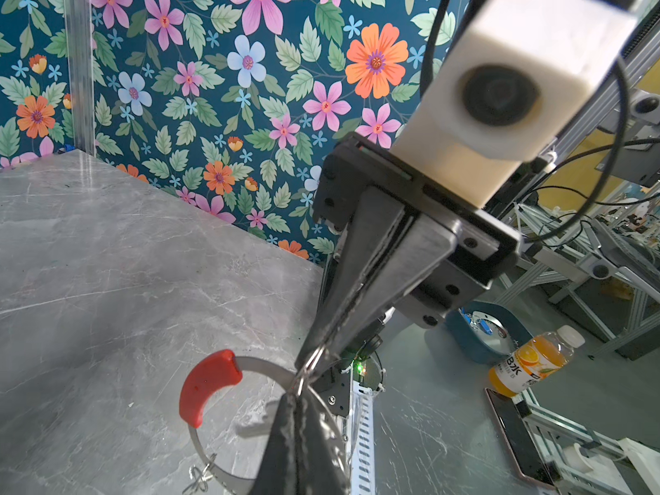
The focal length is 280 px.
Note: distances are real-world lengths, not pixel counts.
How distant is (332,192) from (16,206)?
65.3cm

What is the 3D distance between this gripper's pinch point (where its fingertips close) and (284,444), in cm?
2.4

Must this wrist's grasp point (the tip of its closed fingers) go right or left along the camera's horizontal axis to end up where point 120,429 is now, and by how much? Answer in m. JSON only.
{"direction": "left", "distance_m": 0.247}

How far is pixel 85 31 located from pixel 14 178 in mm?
340

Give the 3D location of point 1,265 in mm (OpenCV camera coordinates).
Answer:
(-508, 26, 368)

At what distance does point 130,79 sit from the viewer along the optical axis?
61.1cm

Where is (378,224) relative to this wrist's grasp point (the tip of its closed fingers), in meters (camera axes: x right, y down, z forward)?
(0.033, -0.061, 0.035)

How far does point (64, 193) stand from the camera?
0.52 metres

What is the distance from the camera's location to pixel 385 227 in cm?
12.7

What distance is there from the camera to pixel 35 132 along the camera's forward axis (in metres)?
0.55

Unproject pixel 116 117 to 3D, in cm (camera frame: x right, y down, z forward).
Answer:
(-55.3, -31.4, 65.5)

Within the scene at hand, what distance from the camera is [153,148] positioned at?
2.254ft

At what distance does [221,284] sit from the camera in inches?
21.45

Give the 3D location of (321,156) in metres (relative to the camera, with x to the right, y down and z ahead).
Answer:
(-0.025, -0.205, 0.673)

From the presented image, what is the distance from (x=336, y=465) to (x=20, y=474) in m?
0.41

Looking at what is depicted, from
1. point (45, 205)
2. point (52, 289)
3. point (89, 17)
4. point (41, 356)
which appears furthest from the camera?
point (89, 17)

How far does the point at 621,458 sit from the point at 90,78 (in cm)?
149.3

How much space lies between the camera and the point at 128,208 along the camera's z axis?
575mm

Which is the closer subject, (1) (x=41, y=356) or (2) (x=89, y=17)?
(1) (x=41, y=356)

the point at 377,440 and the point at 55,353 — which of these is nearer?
the point at 55,353

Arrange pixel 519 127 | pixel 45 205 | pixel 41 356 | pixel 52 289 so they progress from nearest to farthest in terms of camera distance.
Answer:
pixel 519 127, pixel 41 356, pixel 52 289, pixel 45 205

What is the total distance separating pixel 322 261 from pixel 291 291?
21.1 centimetres

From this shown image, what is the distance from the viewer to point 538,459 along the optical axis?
1.940 ft

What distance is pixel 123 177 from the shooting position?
2.093ft

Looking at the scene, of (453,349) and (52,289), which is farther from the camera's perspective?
(453,349)

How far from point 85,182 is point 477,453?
961 mm

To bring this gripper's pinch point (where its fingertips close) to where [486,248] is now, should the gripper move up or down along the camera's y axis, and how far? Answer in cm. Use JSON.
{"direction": "up", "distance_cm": 5.1}
